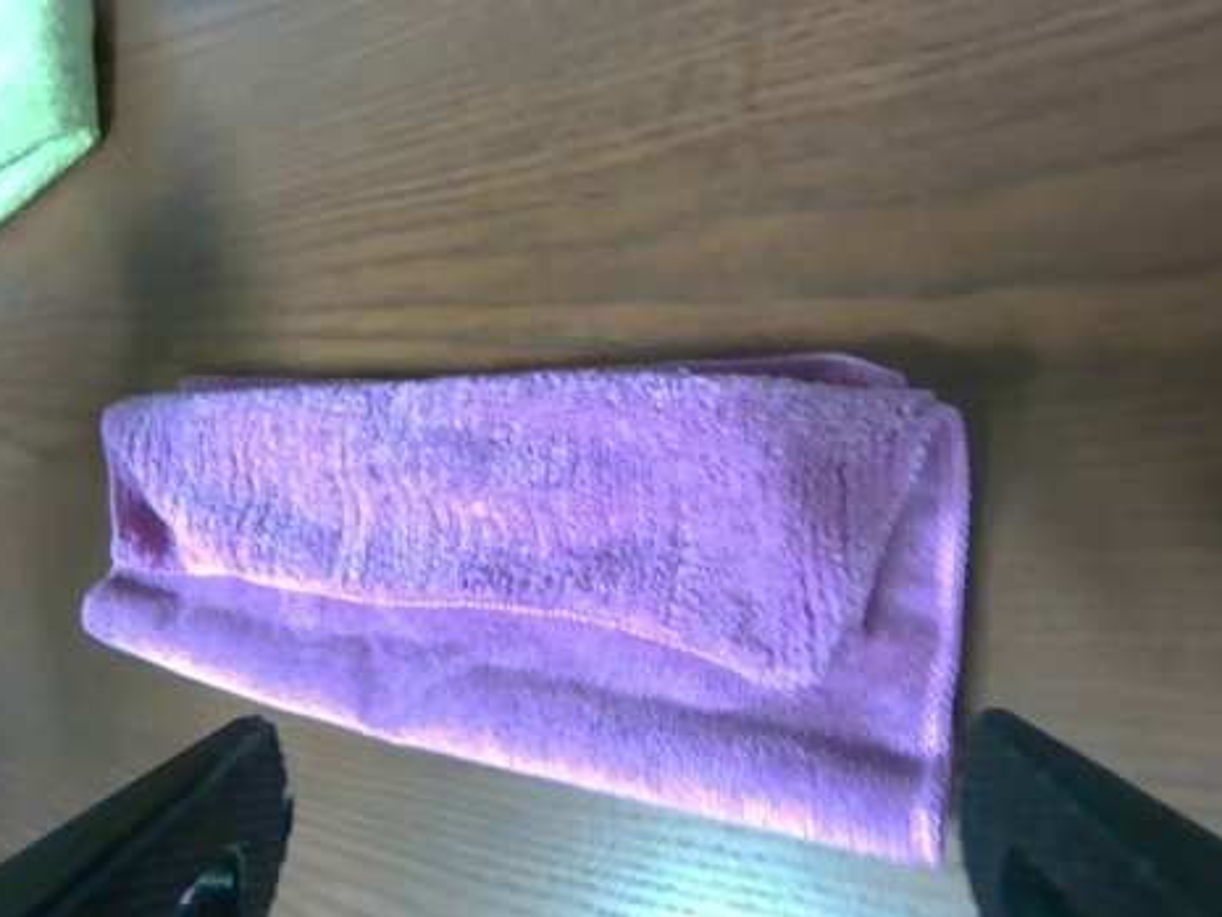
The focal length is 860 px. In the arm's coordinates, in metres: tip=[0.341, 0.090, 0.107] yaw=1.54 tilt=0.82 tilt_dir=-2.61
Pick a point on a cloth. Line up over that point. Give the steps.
Cloth: at (595, 579)
Going straight down, the gripper lands at: (852, 732)
Offset right in the picture ~ -0.065 m
Offset up in the picture ~ 0.036 m
Picture right, in the arm's axes = (cos(yaw), sin(yaw)) = (cos(1.54), sin(1.54)) = (0.031, 1.000)
Picture up, in the arm's axes = (-sin(yaw), cos(yaw)) = (-1.000, 0.031)
Move = offset right * picture right + offset up * picture up = -0.065 * (0.031, 1.000) + 0.036 * (-1.000, 0.031) = (-0.038, -0.064) m
New position = tip + move = (0.341, 0.090) + (-0.038, -0.064) = (0.303, 0.026) m
Length of the move = sqrt((-0.038)**2 + (-0.064)**2) = 0.074 m
Lined up before moving (within 0.02 m)? 0.074 >= 0.02, so no
